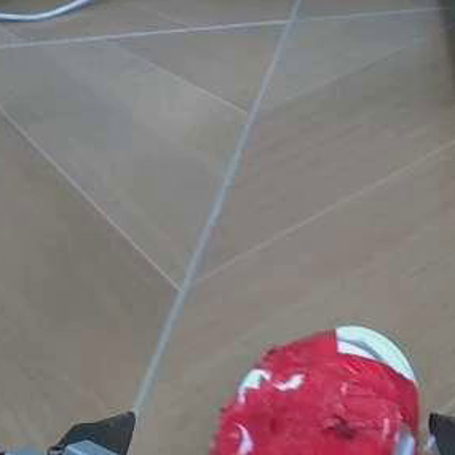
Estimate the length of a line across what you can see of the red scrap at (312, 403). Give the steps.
Physical size ≈ 6.8 cm
Edge pixels: (229, 403), (420, 403)
Size in the image = 420 − 229 = 191 px
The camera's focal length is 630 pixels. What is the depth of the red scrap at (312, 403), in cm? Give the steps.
Distance = focal length × physical size ÷ size in the image = 630 × 6.8 ÷ 191 = 22.4 cm
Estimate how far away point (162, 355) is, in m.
0.294
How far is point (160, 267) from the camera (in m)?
0.346
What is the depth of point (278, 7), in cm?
65.4
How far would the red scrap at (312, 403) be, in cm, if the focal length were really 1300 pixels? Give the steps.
Distance = focal length × physical size ÷ size in the image = 1300 × 6.8 ÷ 191 = 46.3 cm
